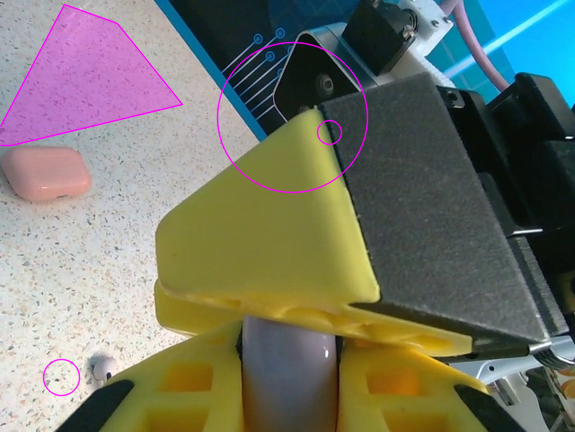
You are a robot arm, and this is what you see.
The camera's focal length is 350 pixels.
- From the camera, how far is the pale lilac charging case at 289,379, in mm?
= 66
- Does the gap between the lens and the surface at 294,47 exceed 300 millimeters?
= No
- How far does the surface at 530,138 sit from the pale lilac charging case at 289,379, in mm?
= 84
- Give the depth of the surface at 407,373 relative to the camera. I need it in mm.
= 69
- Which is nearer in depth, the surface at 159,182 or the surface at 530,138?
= surface at 530,138
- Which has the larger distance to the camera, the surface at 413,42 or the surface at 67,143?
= surface at 67,143
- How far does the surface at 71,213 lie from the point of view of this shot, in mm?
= 292
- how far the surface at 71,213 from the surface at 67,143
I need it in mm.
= 74
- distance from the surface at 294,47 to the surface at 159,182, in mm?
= 290
